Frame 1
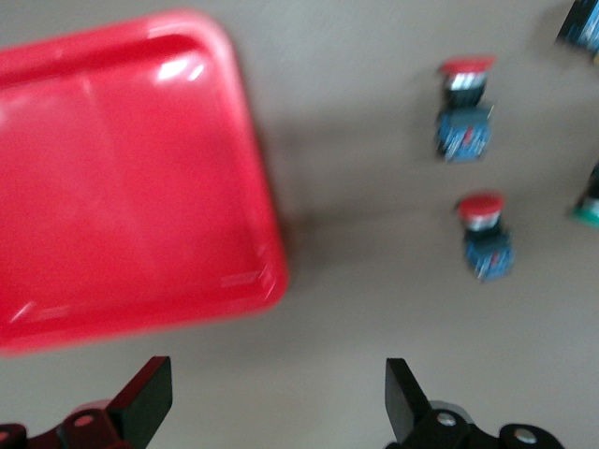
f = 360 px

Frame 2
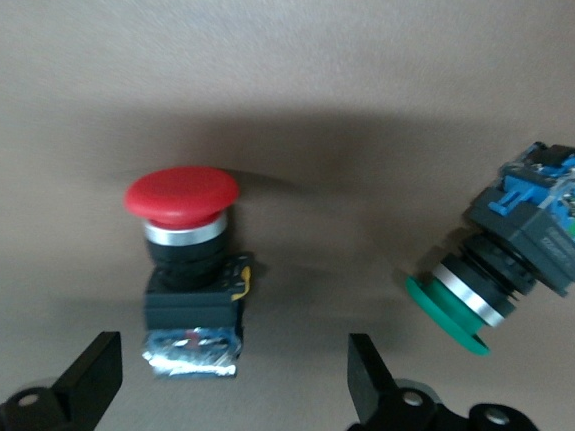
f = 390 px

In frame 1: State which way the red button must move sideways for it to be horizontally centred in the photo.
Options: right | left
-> left
